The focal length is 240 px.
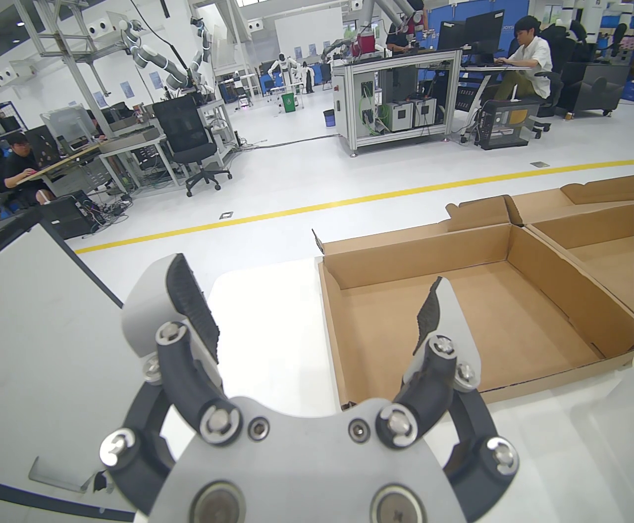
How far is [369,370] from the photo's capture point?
0.295 m

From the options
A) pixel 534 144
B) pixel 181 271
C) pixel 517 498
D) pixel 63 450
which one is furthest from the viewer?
pixel 534 144

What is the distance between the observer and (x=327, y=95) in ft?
18.484

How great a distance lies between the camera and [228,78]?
5789 millimetres

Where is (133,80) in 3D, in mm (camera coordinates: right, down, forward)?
(-2884, -3045, 3618)

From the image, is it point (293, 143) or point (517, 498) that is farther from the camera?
point (293, 143)

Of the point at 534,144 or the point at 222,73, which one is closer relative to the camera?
the point at 534,144

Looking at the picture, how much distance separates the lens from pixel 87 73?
124.27 inches

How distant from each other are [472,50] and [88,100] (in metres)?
4.983

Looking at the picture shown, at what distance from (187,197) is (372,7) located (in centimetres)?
312.3

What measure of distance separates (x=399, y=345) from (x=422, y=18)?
381.4 centimetres

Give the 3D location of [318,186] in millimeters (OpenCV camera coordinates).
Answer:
(98, -834, 2496)

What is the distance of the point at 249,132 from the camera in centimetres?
474.7

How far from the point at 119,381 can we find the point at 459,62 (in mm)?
3686

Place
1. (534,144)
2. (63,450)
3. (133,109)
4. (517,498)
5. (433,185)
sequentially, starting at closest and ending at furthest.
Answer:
(517,498), (63,450), (433,185), (534,144), (133,109)

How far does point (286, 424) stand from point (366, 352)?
0.915ft

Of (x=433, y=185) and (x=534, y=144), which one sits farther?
(x=534, y=144)

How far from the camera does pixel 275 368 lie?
332 mm

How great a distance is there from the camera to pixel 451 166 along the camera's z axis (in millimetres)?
2344

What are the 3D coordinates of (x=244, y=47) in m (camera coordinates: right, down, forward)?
(-1.543, -5.186, 5.348)

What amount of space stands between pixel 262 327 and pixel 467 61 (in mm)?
3748

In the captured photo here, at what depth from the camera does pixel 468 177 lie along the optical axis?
7.008 feet

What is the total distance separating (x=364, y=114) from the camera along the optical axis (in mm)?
2846
